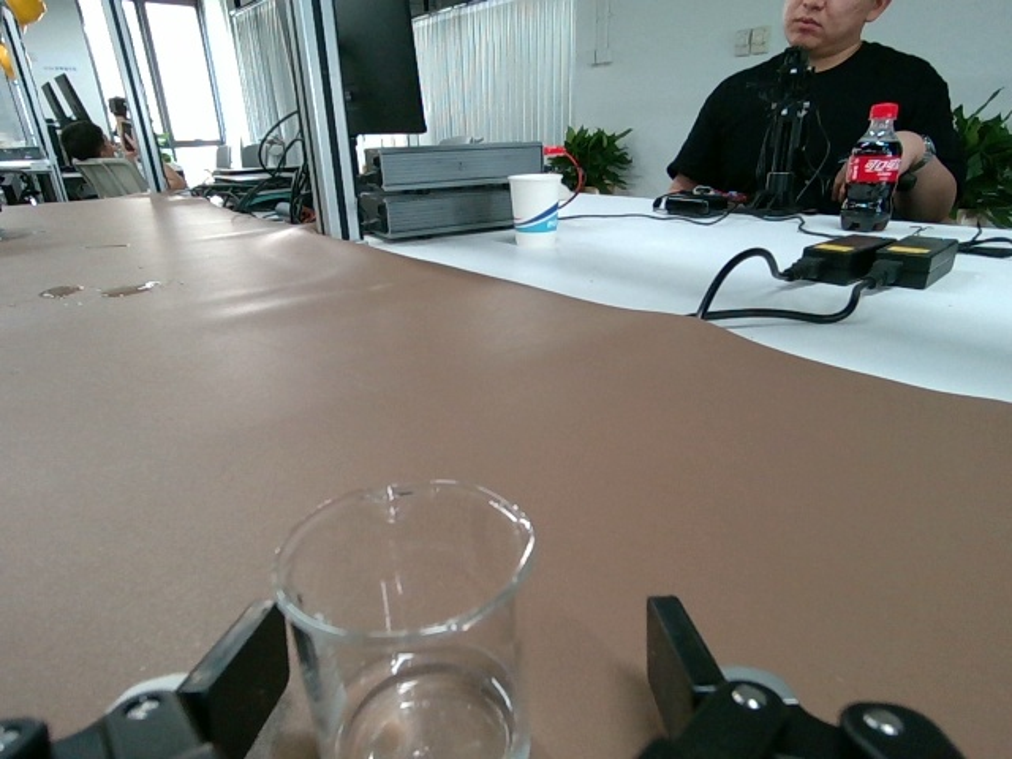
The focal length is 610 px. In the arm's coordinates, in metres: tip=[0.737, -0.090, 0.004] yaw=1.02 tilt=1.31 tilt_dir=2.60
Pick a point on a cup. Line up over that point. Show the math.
Cup: at (399, 577)
Spot straight below the gripper: (469, 605)
Gap right in the image ~ -0.020 m
Gap up in the image ~ 0.012 m
Image right, in the arm's axes = (cos(yaw), sin(yaw)) = (cos(1.02), sin(1.02)) = (0.523, 0.852)
Image up, in the arm's axes = (-sin(yaw), cos(yaw)) = (-0.852, 0.523)
Move = gap right * image right + gap up * image up = -0.020 * (0.523, 0.852) + 0.012 * (-0.852, 0.523) = (-0.021, -0.011) m
New position = tip + move = (0.737, -0.090) + (-0.021, -0.011) = (0.716, -0.101) m
Distance to move = sqrt((-0.021)**2 + (-0.011)**2) = 0.024 m
Lined up before the move (within 0.02 m)? 0.024 >= 0.02, so no
